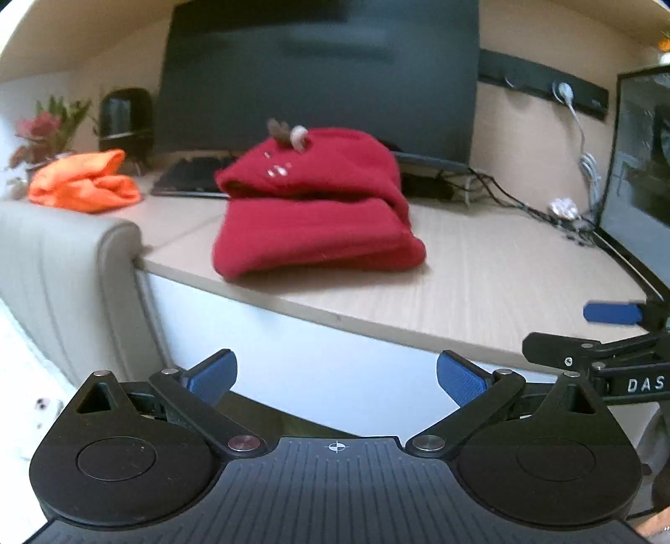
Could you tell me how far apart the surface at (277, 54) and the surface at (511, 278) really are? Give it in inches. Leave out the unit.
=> 23.5
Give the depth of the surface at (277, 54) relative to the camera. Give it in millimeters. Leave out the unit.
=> 526
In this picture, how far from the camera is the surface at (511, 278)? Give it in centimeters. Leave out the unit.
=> 35.3
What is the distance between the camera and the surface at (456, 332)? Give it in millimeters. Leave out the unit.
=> 256
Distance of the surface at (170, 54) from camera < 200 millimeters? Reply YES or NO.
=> NO
